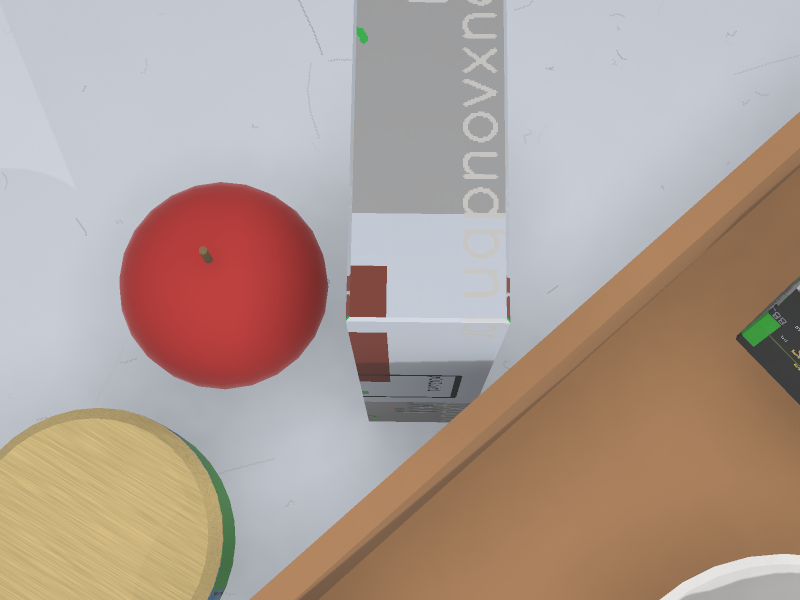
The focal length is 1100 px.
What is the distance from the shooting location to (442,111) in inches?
9.66

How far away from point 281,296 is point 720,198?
0.448ft

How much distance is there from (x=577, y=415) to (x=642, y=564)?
0.055 metres

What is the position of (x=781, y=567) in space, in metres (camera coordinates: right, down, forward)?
(0.117, 0.082, 0.338)

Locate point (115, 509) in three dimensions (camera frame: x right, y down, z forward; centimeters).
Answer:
(-9.0, 6.6, 35.0)

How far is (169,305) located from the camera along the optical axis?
34.0 centimetres

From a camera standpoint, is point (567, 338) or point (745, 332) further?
point (745, 332)

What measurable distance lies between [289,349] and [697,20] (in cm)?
20.9

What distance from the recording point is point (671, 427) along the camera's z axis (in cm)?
38.7

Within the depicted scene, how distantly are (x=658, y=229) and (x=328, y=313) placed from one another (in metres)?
0.126

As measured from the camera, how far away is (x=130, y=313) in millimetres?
352

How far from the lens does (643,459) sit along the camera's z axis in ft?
1.262

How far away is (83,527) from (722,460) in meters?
0.216

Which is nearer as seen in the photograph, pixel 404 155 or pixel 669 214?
pixel 404 155

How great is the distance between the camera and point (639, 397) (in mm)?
390

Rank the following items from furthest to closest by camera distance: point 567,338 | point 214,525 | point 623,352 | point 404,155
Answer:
point 623,352
point 214,525
point 567,338
point 404,155

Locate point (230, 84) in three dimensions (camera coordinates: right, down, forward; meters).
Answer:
(-0.065, -0.083, 0.423)

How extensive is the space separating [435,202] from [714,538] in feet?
0.654

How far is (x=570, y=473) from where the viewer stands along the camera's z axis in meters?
0.384

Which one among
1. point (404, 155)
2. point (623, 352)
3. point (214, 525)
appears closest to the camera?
point (404, 155)

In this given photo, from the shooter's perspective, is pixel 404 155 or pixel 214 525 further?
pixel 214 525

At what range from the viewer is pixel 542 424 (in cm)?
38.8

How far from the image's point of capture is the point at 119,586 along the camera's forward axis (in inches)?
13.54
